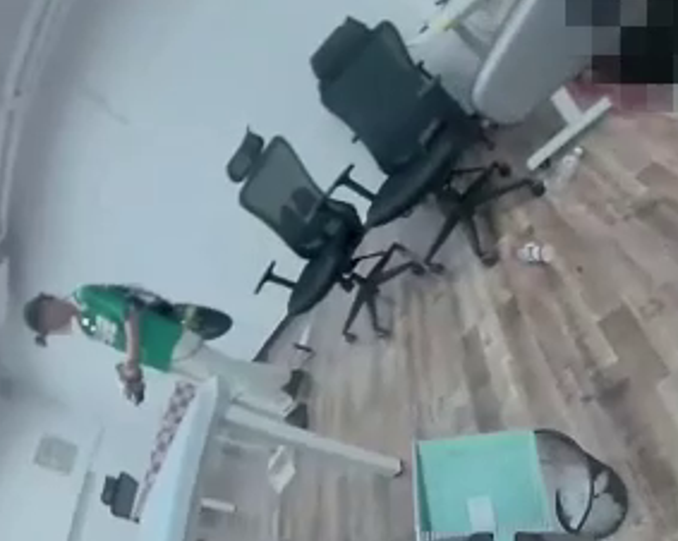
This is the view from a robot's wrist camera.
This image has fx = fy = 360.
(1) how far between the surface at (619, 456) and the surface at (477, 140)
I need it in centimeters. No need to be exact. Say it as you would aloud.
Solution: Two hundred twenty-three centimetres
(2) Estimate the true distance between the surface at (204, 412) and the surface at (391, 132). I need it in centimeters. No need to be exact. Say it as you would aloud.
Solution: One hundred forty-two centimetres
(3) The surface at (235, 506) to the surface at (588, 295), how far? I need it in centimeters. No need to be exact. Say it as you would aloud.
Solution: Three hundred six centimetres
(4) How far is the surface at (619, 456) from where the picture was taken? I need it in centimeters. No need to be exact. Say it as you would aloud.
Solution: Fifty-seven centimetres
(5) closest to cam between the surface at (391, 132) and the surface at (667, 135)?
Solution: The surface at (667, 135)
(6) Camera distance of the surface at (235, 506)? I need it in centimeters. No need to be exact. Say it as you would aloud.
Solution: Two hundred seventy-three centimetres
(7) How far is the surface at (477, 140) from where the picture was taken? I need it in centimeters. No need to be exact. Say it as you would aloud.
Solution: Two hundred thirty-four centimetres
